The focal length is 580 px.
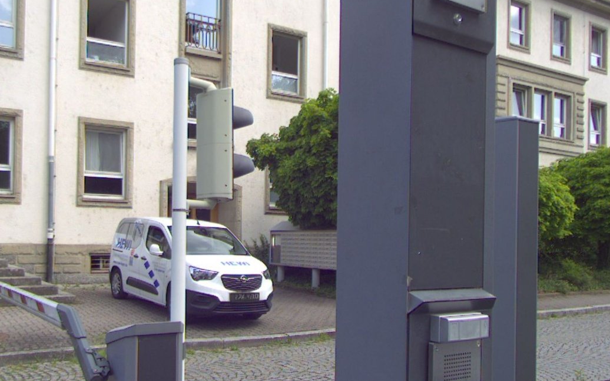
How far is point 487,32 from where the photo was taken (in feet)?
4.63

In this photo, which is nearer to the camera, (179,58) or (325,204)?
(325,204)

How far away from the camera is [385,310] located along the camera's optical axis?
478 inches

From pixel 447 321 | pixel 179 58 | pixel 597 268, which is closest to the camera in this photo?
pixel 179 58

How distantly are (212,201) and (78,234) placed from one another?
12.6 meters

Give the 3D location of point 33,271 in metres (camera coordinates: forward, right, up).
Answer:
(11.40, -5.67, -1.61)

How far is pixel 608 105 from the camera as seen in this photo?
101 feet

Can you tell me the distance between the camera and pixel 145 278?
1059 cm

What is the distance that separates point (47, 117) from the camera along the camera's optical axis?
14.1m

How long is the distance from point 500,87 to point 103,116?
15.1 metres

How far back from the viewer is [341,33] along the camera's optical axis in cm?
139

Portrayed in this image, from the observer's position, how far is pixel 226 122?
124 inches

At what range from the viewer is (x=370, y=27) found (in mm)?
1340

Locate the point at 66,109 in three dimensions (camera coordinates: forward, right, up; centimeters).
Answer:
(1451, -618, 204)

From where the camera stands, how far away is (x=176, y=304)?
31.9 ft

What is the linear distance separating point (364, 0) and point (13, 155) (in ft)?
46.9

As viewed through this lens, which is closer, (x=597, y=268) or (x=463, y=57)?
(x=463, y=57)

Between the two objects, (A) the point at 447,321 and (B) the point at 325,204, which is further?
(A) the point at 447,321

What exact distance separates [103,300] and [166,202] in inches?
358

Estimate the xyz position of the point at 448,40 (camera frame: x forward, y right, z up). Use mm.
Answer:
(1340, 303, 309)

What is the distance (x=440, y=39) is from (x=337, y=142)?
0.30 metres

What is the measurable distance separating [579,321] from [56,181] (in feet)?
39.7

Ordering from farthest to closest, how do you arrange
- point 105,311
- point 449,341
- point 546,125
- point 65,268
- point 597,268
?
1. point 546,125
2. point 597,268
3. point 65,268
4. point 105,311
5. point 449,341
